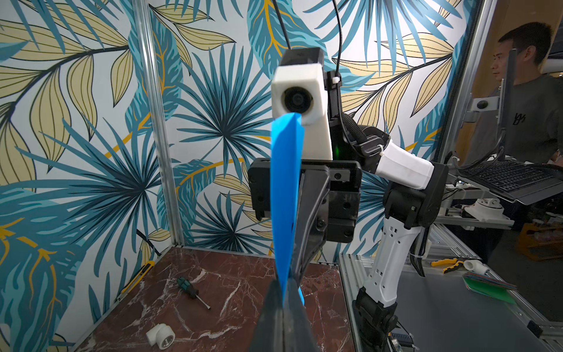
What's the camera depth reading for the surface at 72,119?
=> 49.9 cm
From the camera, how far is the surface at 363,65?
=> 62.7 cm
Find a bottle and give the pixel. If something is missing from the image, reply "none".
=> none
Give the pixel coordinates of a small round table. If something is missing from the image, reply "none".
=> none
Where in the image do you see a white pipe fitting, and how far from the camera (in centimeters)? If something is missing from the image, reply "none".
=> 160,334, 50.3 cm
